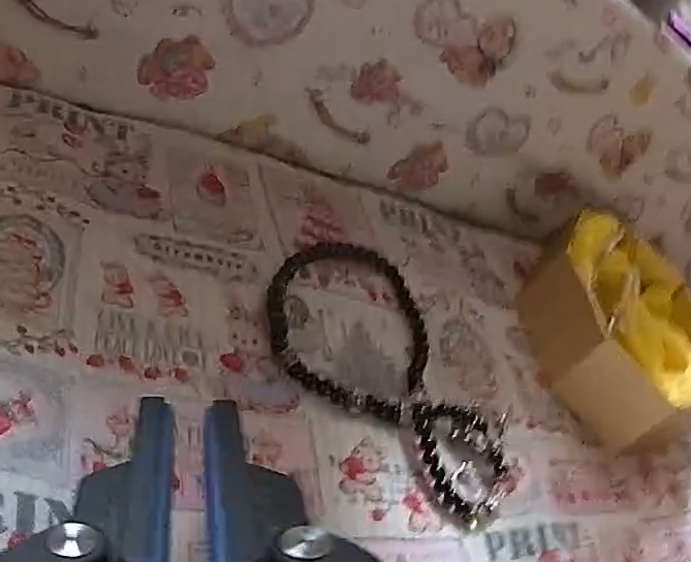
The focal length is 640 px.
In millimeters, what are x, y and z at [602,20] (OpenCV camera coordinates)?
(127, -117, 264)

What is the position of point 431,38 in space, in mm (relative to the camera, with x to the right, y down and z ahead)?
(40, -100, 253)

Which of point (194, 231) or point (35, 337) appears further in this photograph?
point (194, 231)

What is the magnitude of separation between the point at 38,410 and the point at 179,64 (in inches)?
5.98

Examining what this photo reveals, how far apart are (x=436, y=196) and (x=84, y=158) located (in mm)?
185

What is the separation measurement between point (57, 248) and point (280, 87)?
12.2 centimetres

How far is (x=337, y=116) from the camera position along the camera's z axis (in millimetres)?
276

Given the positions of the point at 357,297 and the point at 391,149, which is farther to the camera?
the point at 391,149

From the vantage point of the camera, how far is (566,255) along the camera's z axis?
0.288 m

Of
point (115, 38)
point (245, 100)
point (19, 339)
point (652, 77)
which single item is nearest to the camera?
point (19, 339)

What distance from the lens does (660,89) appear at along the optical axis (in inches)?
12.04

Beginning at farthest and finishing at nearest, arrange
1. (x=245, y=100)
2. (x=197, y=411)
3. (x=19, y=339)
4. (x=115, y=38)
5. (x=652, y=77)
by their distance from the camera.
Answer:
(x=652, y=77) → (x=245, y=100) → (x=115, y=38) → (x=197, y=411) → (x=19, y=339)

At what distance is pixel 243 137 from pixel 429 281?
0.103 metres

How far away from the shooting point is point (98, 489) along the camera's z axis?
0.281ft

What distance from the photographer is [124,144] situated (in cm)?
23.4

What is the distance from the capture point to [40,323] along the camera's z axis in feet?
0.526

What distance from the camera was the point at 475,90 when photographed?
280mm

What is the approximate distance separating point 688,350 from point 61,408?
1.020 feet

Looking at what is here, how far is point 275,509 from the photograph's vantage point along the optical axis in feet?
0.291

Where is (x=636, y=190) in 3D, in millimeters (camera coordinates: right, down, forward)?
(187, -53, 368)

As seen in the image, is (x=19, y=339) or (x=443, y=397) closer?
(x=19, y=339)

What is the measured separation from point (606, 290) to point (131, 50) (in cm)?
26.3

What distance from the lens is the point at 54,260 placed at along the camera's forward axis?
6.97 inches
